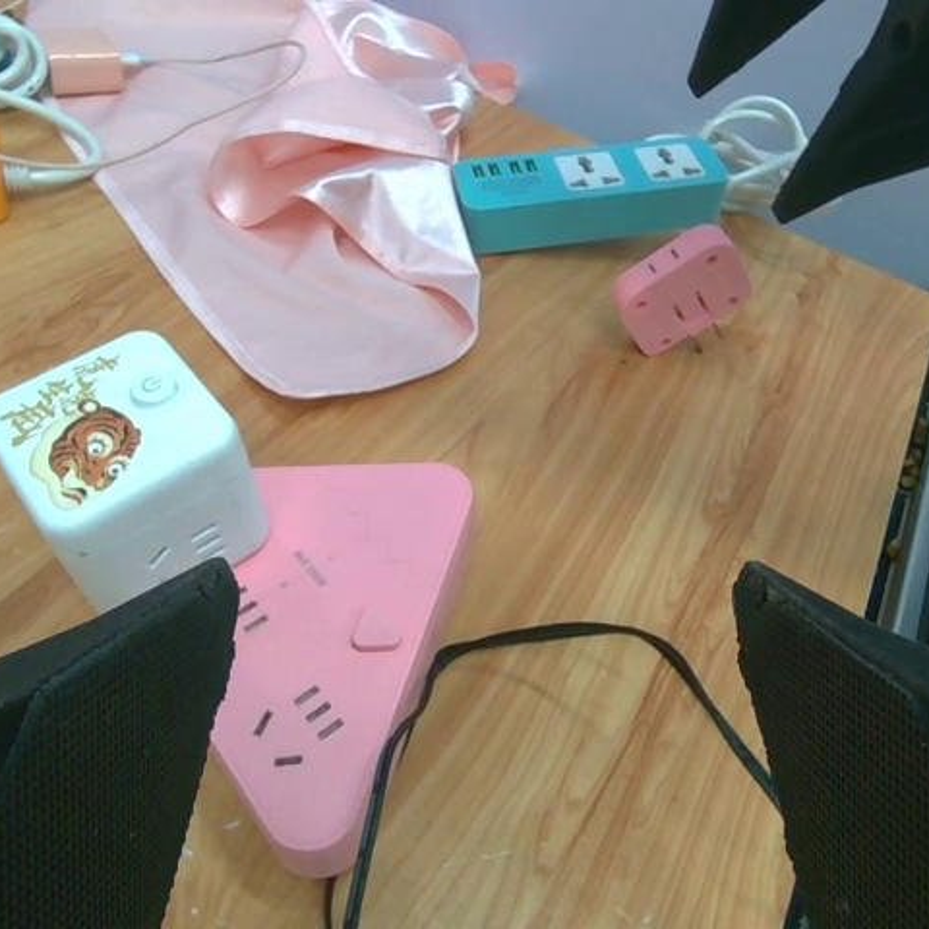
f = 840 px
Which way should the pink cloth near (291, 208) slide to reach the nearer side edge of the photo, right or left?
left
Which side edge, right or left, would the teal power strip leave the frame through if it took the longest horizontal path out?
left
